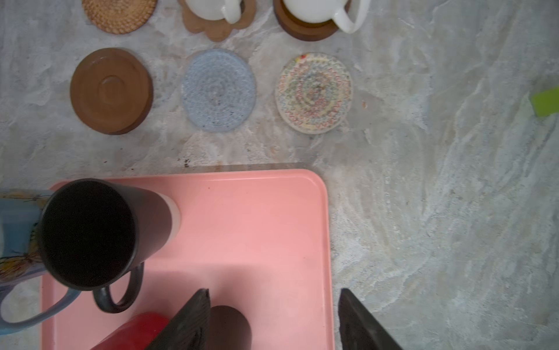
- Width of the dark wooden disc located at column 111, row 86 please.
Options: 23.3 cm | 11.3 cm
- 11.3 cm
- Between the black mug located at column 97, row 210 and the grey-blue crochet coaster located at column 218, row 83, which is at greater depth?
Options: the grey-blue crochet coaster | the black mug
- the grey-blue crochet coaster
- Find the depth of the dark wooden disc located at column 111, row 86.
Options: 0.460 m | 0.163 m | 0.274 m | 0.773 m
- 0.274 m
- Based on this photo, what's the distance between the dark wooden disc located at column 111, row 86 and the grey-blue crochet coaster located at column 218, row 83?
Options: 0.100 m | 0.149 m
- 0.149 m
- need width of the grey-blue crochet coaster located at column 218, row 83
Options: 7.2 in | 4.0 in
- 4.0 in
